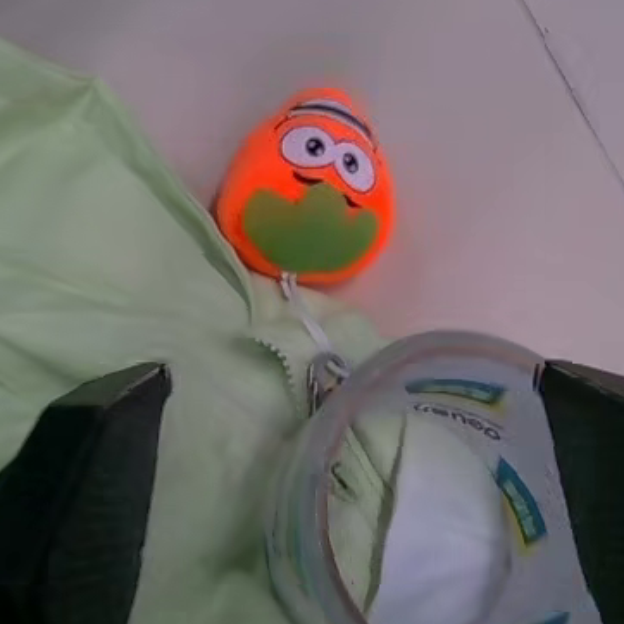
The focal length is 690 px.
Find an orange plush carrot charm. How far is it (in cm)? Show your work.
Position in the image: (307, 190)
Edges: (256, 129), (364, 264)
Size in the image = sqrt((364 - 256)**2 + (264 - 129)**2) = 173 px
Real size ~ 6.6 cm
Depth = focal length * real size / size in the image = 690 * 6.6 / 173 = 26.3 cm
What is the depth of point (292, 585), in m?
0.18
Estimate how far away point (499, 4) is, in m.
0.39
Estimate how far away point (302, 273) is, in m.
0.25
